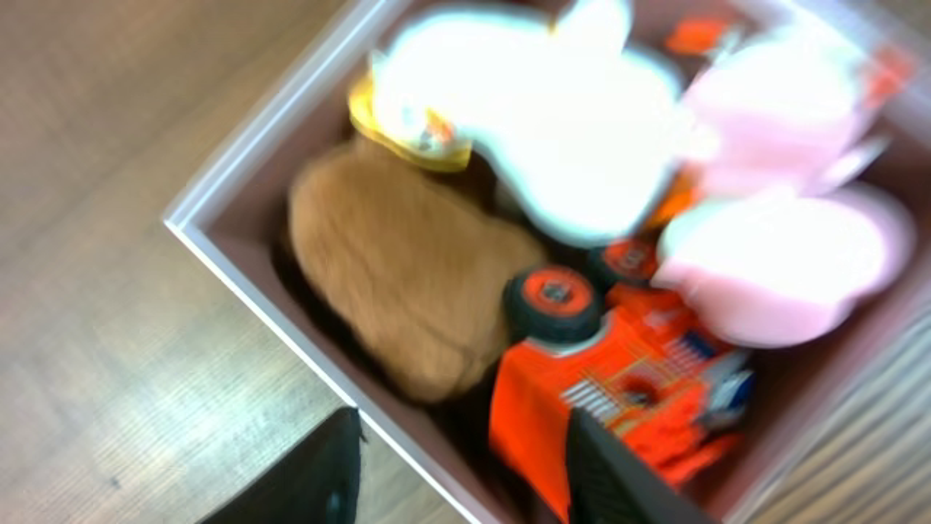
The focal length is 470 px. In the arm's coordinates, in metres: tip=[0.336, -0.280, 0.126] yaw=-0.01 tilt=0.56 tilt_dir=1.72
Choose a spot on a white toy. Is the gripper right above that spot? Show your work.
White toy: pixel (499, 80)
Spot straight below the gripper: (482, 381)
Error right in the picture ≈ 0.005 m
Error up in the picture ≈ 0.104 m
Picture right, in the arm's axes = (cos(yaw), sin(yaw)) = (cos(-0.01), sin(-0.01)) = (1.000, -0.010)
Picture up, in the arm's axes = (-sin(yaw), cos(yaw)) = (0.010, 1.000)
Move = error right · picture right + error up · picture up = 0.005 · (1.000, -0.010) + 0.104 · (0.010, 1.000) = (0.006, 0.104) m
New position = tip + move = (0.336, -0.280) + (0.006, 0.104) = (0.342, -0.176) m
Length of the move = √(0.006² + 0.104²) = 0.104 m
Lined up (within 0.02 m)? 0.104 ≥ 0.02, so no
